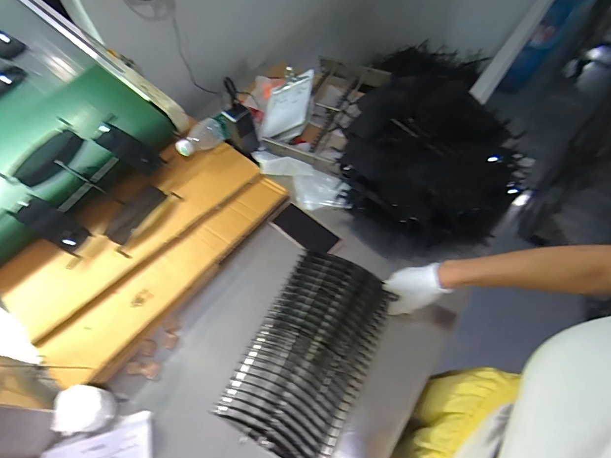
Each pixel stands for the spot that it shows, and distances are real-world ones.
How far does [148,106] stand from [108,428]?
0.69 m

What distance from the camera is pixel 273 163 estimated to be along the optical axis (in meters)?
0.79

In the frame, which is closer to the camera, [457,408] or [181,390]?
[457,408]

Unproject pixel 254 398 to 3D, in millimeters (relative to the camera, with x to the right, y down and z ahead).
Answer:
(-92, 303, 605)

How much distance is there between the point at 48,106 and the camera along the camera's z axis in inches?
31.06

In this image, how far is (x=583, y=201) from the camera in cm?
143.5

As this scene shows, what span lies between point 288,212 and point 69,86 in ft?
2.04

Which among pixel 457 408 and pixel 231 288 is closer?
pixel 457 408

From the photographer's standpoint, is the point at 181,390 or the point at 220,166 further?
the point at 220,166

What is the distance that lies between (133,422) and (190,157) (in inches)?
22.18

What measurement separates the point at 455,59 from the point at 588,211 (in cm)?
121.4

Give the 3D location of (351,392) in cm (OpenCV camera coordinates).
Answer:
(8.7, 31.1, 64.4)

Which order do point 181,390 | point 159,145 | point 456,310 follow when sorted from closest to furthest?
point 181,390
point 456,310
point 159,145

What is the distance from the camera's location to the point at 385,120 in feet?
2.40

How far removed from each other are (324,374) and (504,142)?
23.91 inches

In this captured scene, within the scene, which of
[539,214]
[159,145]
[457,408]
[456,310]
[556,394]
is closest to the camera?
[556,394]

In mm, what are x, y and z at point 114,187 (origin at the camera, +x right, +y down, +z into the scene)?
(-417, -90, 740)

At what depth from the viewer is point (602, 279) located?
429 millimetres

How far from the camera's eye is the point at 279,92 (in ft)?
3.15

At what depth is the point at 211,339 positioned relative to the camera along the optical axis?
66.9 cm

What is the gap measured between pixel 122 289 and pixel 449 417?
617 mm

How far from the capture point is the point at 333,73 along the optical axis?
963mm

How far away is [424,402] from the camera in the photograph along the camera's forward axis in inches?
23.05
